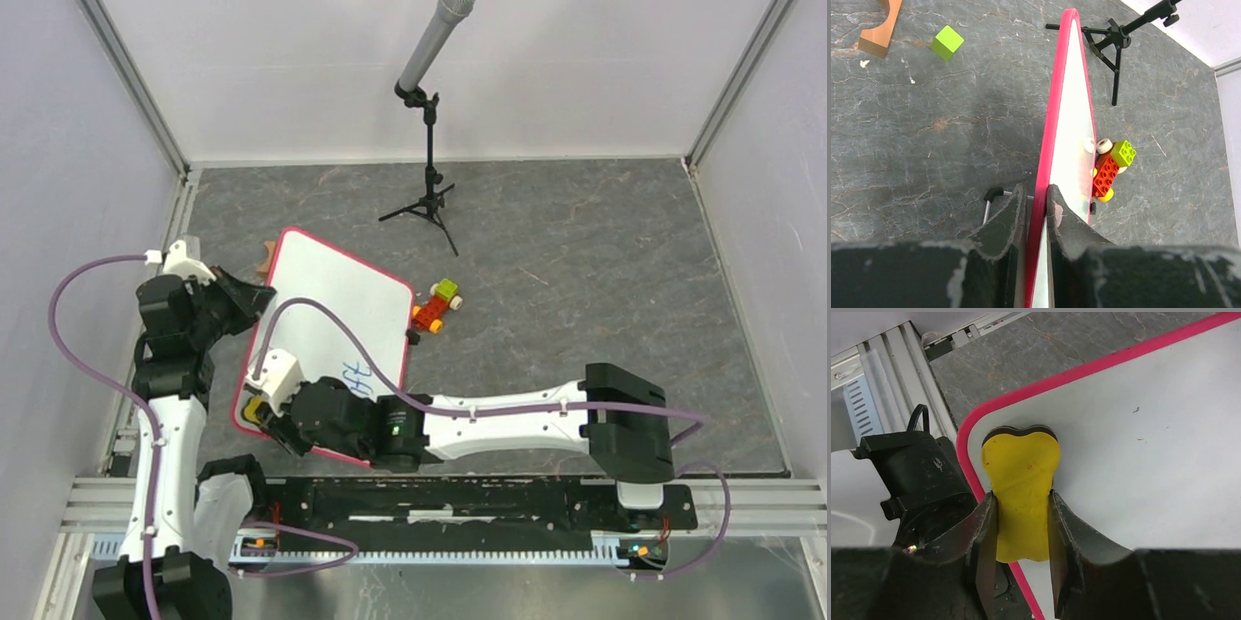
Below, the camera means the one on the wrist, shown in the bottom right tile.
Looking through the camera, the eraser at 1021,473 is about 0.134 m away.
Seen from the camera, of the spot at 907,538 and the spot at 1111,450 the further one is the spot at 907,538.
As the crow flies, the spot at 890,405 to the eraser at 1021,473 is 0.319 m.
